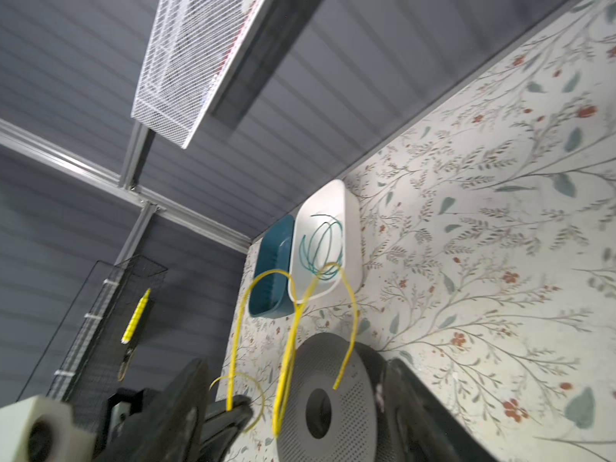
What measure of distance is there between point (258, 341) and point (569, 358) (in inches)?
23.54

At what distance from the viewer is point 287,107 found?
1.885 ft

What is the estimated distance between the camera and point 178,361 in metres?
0.767

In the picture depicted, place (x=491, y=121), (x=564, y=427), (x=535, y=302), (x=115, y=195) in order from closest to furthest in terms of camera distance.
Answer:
(x=564, y=427) → (x=535, y=302) → (x=491, y=121) → (x=115, y=195)

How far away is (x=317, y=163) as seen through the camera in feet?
2.303

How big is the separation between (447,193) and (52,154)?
3.347 ft

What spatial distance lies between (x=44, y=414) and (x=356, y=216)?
481 mm

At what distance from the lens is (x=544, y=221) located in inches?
12.01

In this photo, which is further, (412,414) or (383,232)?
(383,232)

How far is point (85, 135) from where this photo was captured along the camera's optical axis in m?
0.679

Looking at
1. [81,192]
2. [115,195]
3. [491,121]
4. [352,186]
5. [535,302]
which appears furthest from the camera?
[115,195]

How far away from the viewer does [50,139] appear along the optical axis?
699 millimetres

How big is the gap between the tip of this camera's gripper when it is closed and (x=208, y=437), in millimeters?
112

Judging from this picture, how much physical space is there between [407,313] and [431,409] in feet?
1.145

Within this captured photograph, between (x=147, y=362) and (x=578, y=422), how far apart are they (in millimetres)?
859

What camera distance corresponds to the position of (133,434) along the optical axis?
6.1cm

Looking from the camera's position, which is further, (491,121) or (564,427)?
(491,121)

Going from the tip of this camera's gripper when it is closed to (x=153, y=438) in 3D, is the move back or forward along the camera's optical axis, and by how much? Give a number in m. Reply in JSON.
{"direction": "back", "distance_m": 0.035}

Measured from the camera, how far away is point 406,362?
1.199 feet

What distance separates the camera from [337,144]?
64.4cm

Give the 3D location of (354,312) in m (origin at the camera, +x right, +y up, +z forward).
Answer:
(0.081, -0.137, 0.471)

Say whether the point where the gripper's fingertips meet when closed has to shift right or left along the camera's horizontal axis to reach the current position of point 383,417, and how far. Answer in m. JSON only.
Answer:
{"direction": "right", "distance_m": 0.095}

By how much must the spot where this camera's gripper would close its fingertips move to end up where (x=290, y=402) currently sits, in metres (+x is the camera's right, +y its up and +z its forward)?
(-0.023, -0.204, 0.317)

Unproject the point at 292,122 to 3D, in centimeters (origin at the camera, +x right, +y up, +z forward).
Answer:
(-3.8, 23.9, 60.3)

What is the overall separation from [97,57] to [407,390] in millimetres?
736

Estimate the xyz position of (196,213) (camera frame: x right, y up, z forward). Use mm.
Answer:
(-411, 61, 936)

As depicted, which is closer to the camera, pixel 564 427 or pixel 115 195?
pixel 564 427
